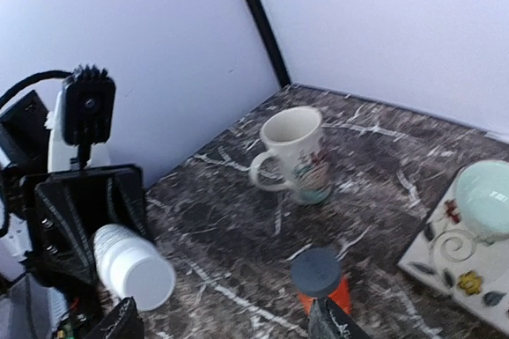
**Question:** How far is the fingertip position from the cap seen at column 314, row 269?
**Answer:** Straight-line range from the fingertips to the cap seen at column 314, row 269: 8.2 inches.

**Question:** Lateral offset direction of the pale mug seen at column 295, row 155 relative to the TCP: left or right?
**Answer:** Horizontally, the pale mug seen at column 295, row 155 is offset from the gripper to the right.

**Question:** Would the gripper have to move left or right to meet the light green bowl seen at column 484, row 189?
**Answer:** To line up with the light green bowl seen at column 484, row 189, the gripper must shift right.

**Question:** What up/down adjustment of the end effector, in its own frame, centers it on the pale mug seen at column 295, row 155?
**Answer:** The TCP, moving up or down in the gripper's own frame to center on the pale mug seen at column 295, row 155, needs to go 3.3 inches down.

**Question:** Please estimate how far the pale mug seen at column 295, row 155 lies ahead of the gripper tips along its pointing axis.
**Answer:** Along the gripper's pointing direction, the pale mug seen at column 295, row 155 lies ahead of the fingertips by 12.4 inches.

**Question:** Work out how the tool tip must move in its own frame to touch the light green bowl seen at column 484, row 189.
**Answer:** In gripper coordinates, the offset from the fingertips to the light green bowl seen at column 484, row 189 is 13.4 inches right, 3.0 inches down and 7.4 inches forward.

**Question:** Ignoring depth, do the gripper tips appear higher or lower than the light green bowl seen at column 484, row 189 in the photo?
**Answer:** The gripper tips are lower in the photo.

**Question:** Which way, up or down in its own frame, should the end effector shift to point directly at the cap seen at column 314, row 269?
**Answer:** In the gripper's own frame, the vertical direction toward the cap seen at column 314, row 269 is down.

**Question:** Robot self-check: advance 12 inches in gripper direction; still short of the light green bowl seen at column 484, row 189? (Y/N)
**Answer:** N

